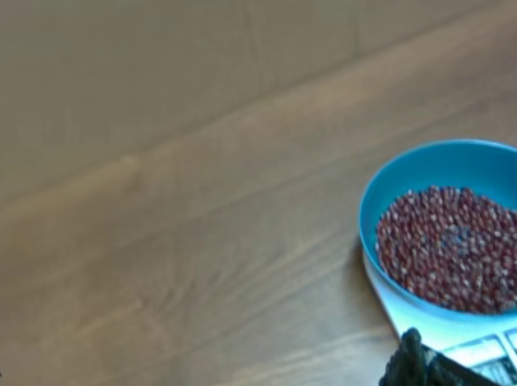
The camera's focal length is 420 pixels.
Q1. Forward distance along the tool axis, fingertips to the blue bowl at (484,166) in mm? Roughly is fine.
A1. 295 millimeters

Q2. Which direction and how far sideways to align the fingertips with the blue bowl at (484,166) in mm? Roughly is fine.
A2. Right by 268 millimeters

